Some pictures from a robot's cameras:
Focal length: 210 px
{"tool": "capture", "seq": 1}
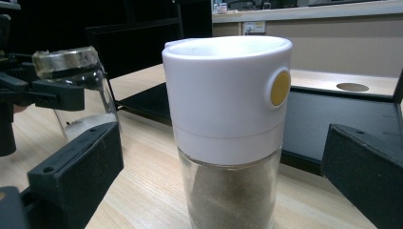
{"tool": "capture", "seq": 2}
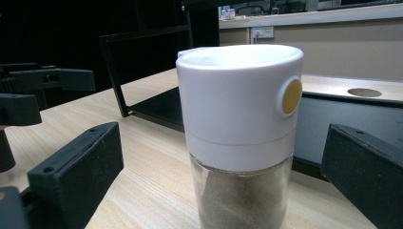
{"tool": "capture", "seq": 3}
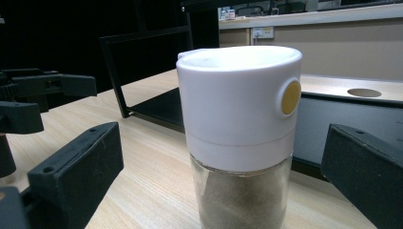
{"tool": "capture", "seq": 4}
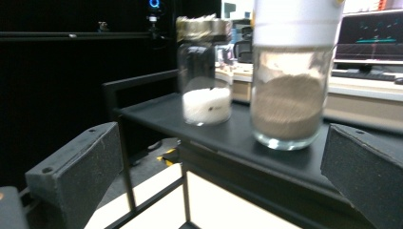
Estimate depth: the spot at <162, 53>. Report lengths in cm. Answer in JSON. {"estimate_cm": 153.2}
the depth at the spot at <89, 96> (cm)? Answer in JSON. {"estimate_cm": 121.3}
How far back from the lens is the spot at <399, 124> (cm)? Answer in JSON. {"estimate_cm": 118.9}
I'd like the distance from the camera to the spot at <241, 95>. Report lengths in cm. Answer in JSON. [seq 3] {"estimate_cm": 8.7}
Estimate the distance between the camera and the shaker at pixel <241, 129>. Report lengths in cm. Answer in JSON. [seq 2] {"estimate_cm": 9.5}
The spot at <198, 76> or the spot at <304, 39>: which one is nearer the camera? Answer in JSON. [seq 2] {"estimate": "spot at <198, 76>"}
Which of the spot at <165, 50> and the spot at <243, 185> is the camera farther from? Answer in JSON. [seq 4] {"estimate": "spot at <165, 50>"}
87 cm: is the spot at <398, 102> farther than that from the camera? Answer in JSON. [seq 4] {"estimate": true}
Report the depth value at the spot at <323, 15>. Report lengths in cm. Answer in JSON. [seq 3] {"estimate_cm": 134.5}
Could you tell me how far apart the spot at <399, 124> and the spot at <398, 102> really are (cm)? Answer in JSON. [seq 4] {"estimate_cm": 13.1}
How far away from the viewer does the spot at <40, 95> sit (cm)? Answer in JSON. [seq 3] {"estimate_cm": 24.8}
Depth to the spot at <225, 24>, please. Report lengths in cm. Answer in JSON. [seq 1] {"estimate_cm": 171.1}
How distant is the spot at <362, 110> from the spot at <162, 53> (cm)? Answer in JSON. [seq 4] {"estimate_cm": 138.8}
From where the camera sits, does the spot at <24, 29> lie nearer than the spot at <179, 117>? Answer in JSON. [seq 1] {"estimate": false}
